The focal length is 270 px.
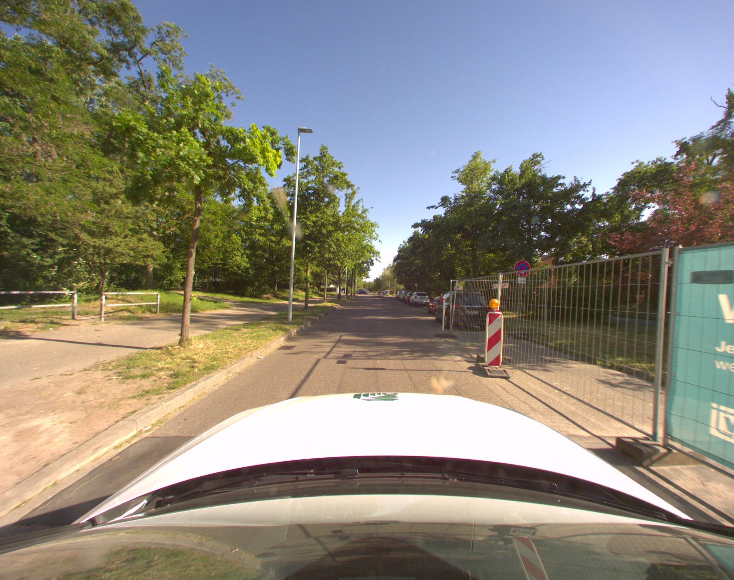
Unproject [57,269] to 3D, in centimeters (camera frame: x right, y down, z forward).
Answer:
(-1624, -96, 1418)

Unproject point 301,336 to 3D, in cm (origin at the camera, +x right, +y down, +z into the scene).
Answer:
(-242, 163, 938)

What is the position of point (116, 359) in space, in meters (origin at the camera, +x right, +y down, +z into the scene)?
(-5.02, 1.38, 5.39)

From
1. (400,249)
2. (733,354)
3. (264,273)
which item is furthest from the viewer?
(400,249)

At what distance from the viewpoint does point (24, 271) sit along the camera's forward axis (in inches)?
534

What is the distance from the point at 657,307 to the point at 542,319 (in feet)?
43.8

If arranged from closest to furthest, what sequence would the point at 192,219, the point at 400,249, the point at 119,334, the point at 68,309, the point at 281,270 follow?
the point at 192,219 < the point at 119,334 < the point at 68,309 < the point at 281,270 < the point at 400,249

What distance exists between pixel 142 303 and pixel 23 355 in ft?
28.7

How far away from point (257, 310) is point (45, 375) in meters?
13.3

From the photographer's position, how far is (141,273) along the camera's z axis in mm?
18756

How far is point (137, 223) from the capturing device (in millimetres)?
12722

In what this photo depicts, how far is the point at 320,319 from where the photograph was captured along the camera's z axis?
14.9m

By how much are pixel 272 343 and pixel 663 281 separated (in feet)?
24.8

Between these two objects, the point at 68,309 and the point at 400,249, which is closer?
the point at 68,309

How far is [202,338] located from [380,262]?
29.9m

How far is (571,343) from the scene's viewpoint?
8081 mm

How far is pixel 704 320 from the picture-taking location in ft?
7.77

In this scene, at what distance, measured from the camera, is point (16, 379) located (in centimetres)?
413

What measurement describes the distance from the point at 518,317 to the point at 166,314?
1777 centimetres

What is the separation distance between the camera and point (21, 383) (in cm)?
399

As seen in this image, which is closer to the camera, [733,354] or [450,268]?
[733,354]

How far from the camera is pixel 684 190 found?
6692 mm

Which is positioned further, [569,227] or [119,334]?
[569,227]
